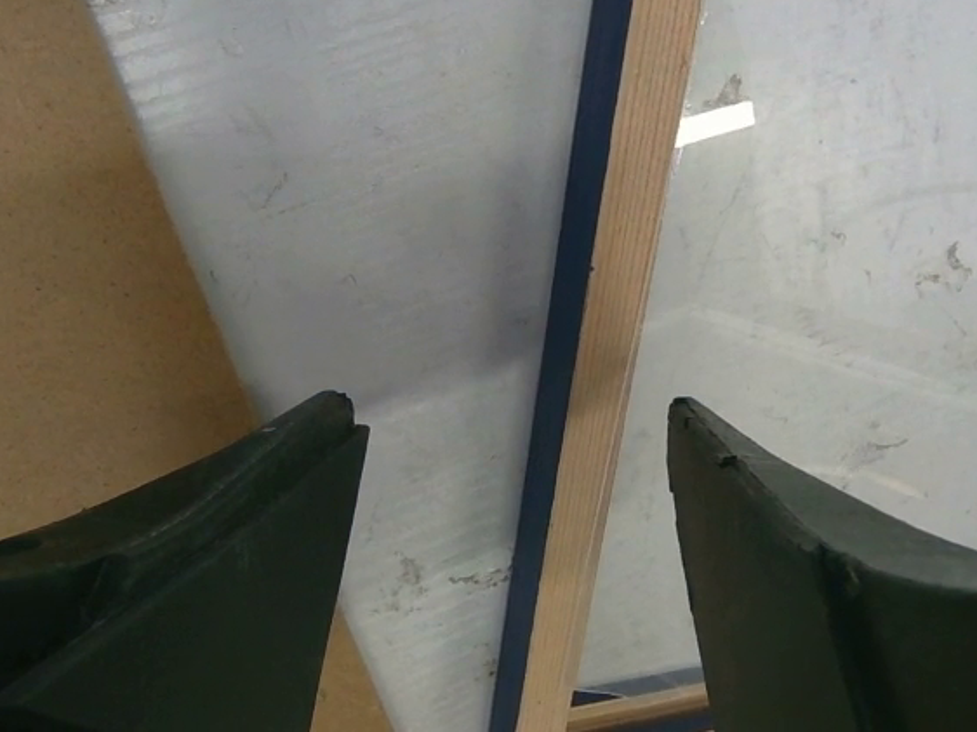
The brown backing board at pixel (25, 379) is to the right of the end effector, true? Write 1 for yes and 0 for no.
0
